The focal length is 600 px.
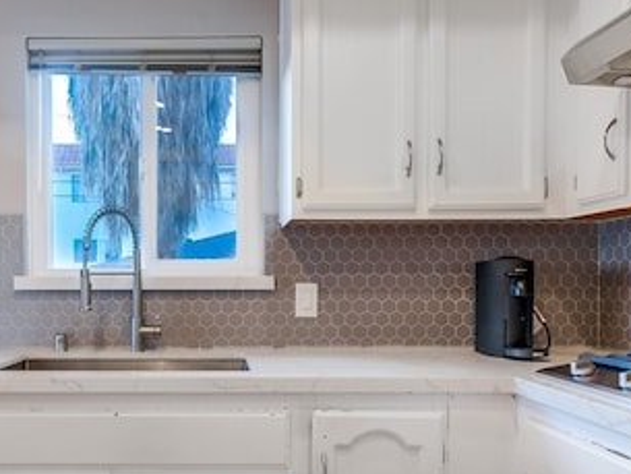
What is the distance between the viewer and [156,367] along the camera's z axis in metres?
1.85

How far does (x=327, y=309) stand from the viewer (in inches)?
81.3

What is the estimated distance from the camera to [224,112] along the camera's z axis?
2.16 m

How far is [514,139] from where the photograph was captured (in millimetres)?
1909

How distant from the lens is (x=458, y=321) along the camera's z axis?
212 cm

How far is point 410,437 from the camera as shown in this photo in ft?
4.89

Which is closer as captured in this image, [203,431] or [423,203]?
[203,431]

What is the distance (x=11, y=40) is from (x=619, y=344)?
7.37 ft

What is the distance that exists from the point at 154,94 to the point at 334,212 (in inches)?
32.1

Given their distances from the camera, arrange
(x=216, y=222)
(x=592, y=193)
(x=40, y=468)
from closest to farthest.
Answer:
(x=40, y=468)
(x=592, y=193)
(x=216, y=222)

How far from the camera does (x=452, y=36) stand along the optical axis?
189 centimetres

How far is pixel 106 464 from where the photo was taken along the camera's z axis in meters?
1.35

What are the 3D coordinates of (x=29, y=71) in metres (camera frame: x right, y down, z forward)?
(-0.99, -0.57, 1.99)

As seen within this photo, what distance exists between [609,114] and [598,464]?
920 mm

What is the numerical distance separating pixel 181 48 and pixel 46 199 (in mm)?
700

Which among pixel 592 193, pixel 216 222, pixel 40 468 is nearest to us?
pixel 40 468

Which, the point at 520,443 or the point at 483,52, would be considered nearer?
the point at 520,443

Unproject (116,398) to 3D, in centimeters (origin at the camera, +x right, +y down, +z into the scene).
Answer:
(-49, 39, 137)

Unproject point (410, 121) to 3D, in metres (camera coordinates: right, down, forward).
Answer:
(0.25, -0.32, 1.85)

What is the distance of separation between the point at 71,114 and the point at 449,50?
124 centimetres

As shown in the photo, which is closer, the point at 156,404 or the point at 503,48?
the point at 156,404

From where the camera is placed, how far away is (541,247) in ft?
7.25

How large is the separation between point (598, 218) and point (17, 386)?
1.79 m
